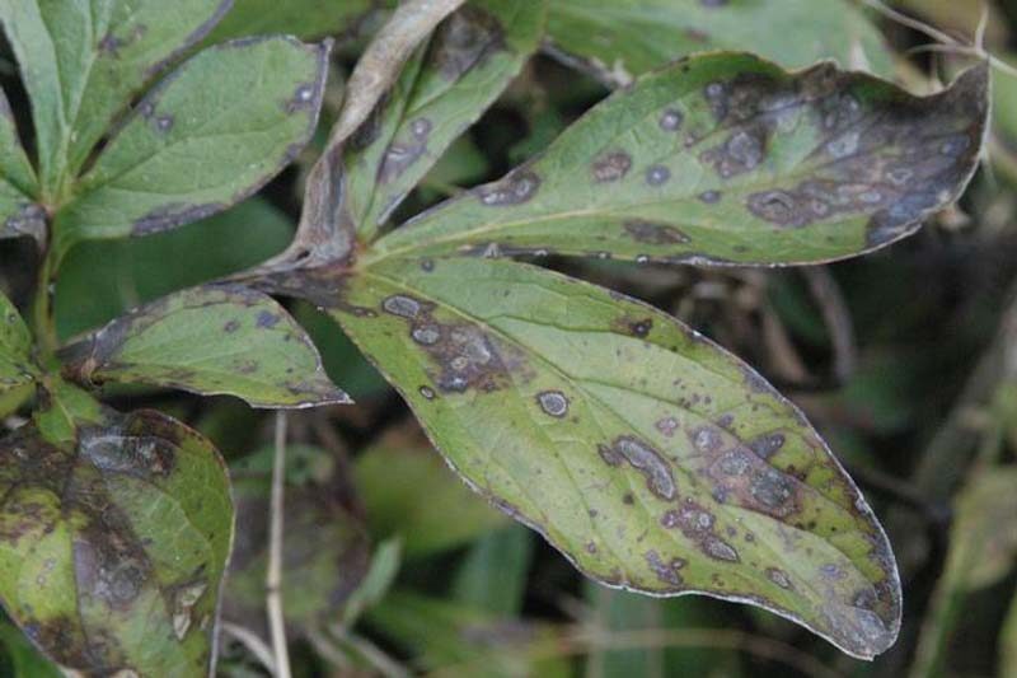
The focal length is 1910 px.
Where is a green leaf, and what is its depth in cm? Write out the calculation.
Pixel: (725, 171)
Edge pixels: (379, 242), (984, 125)
Apparent size = √((984 − 379)² + (242 − 125)²) = 616 px
Physical size ≈ 10.0 cm
Depth = focal length × physical size / apparent size = 1910 × 10.0 / 616 = 31.0 cm
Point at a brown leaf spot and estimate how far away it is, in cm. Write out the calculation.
Pixel: (645, 464)
Edge pixels: (615, 439), (676, 494)
Apparent size = √((676 − 615)² + (494 − 439)²) = 82 px
Physical size ≈ 1.2 cm
Depth = focal length × physical size / apparent size = 1910 × 1.2 / 82 = 28.0 cm
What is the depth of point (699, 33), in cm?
38.6
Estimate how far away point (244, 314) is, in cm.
27.8
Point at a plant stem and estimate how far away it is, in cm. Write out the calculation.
Pixel: (45, 311)
Edge pixels: (45, 365), (46, 253)
Apparent size = √((46 − 45)² + (365 − 253)²) = 112 px
Physical size ≈ 1.8 cm
Depth = focal length × physical size / apparent size = 1910 × 1.8 / 112 = 30.7 cm
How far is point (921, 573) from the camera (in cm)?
43.9
